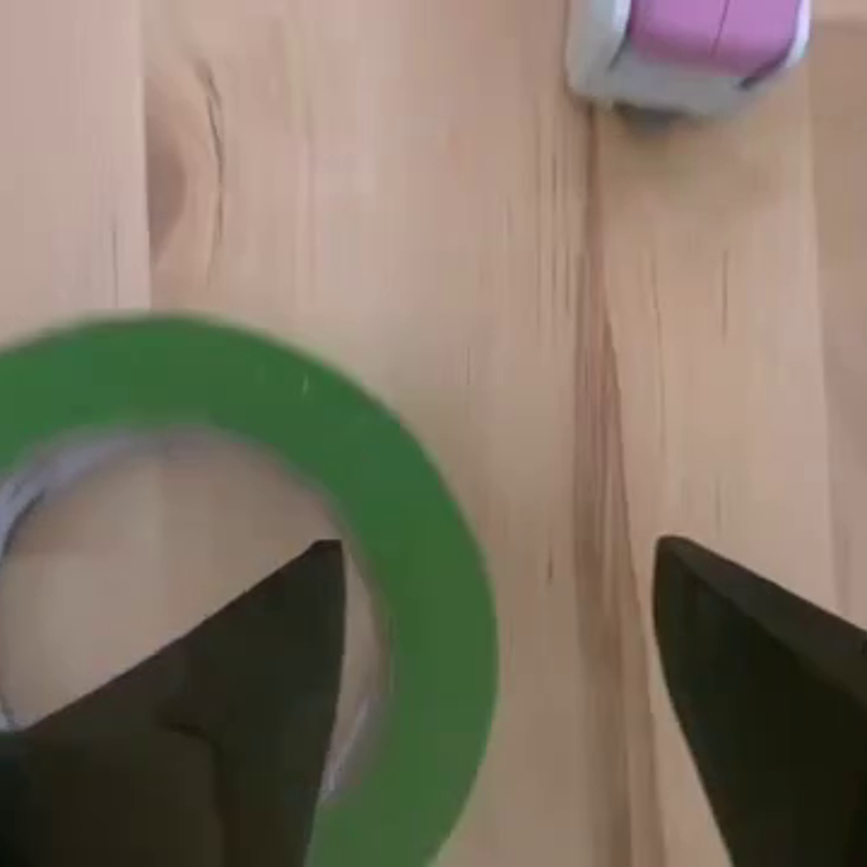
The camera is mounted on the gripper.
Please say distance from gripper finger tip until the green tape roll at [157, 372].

0.067 metres.

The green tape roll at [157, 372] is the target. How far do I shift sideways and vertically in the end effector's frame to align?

Left by 0.057 metres, up by 0.020 metres.

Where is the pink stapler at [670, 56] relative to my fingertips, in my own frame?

Right by 0.029 metres, up by 0.070 metres, forward by 0.047 metres.

